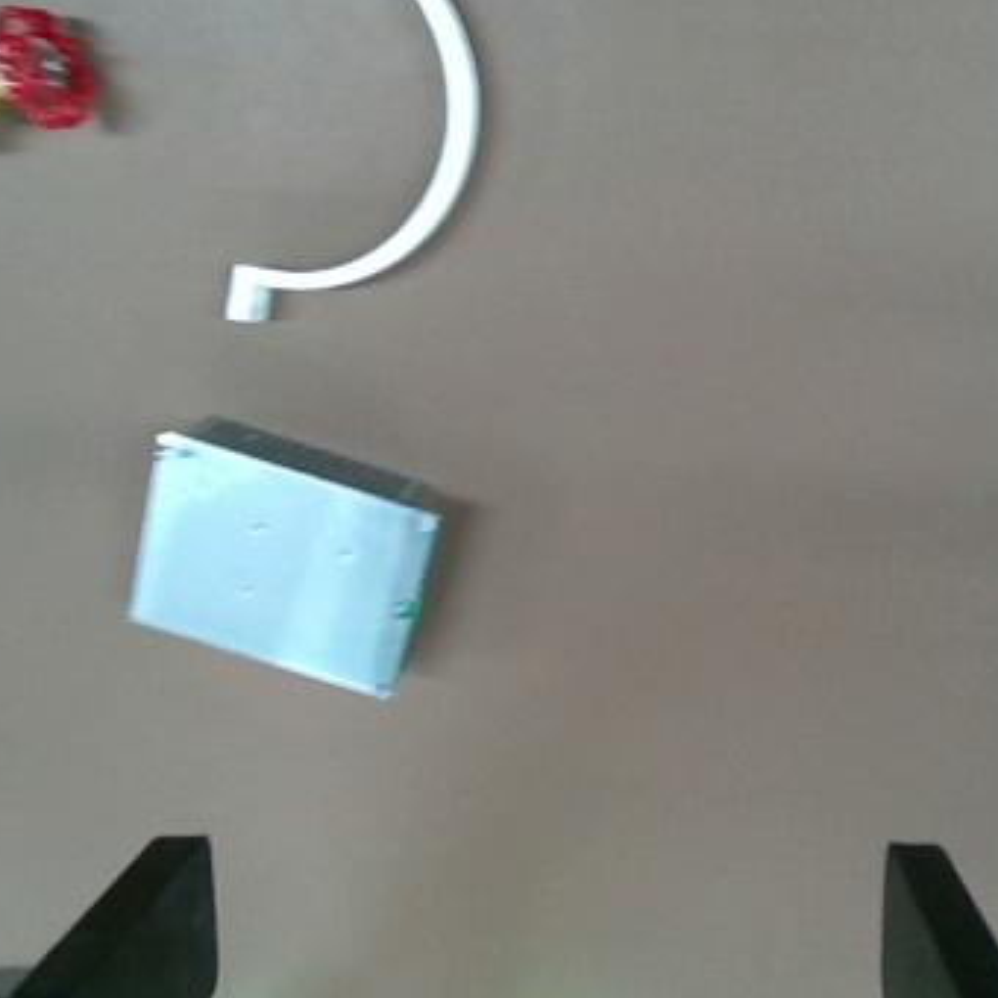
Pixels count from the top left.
### To drag the red-handled brass valve toward the centre of the photo, which way should it be pulled, left or right?
right

### Say someone nudges the perforated metal box @ (289, 550) straight away from the middle of the picture. Would it slide right or left?
left

### Which side of the photo is the red-handled brass valve not on, right or left?
right

### Pushing the perforated metal box @ (289, 550) from its right side in the image, would it travel toward the edge or the middle of the photo?
the edge

